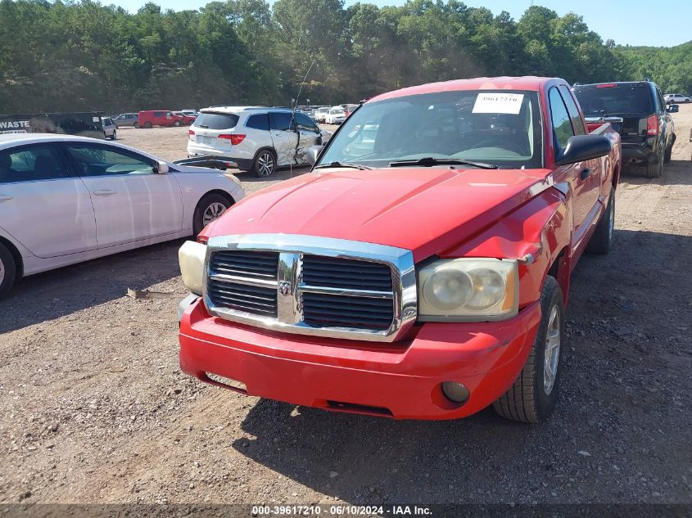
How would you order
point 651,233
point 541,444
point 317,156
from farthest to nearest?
1. point 651,233
2. point 317,156
3. point 541,444

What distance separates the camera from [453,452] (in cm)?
297

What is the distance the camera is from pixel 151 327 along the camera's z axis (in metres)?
4.88

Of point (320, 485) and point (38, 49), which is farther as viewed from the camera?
point (38, 49)

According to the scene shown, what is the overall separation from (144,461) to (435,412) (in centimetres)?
158

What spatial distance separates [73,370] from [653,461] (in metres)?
3.70

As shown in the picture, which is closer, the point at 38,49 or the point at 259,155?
the point at 259,155

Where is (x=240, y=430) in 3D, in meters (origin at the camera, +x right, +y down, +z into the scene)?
(-0.60, 0.97, 3.26)

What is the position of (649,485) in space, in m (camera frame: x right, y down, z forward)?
(1.39, 1.04, 2.64)

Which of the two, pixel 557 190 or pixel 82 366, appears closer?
pixel 557 190

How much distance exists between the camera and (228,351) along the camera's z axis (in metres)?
2.78

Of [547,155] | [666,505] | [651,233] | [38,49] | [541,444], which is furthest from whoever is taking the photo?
[38,49]

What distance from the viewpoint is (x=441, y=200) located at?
114 inches

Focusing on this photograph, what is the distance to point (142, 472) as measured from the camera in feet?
9.56

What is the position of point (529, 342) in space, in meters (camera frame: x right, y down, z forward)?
(0.84, 0.38, 2.62)

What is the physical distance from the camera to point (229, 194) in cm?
800

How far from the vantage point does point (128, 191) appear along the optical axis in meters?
6.71

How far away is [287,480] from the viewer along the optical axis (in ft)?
9.23

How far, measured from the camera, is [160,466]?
2.96 metres

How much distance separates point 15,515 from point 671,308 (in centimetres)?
484

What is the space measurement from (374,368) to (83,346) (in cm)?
304

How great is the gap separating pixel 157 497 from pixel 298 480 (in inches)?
26.3

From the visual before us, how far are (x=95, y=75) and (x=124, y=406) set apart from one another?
3017 inches
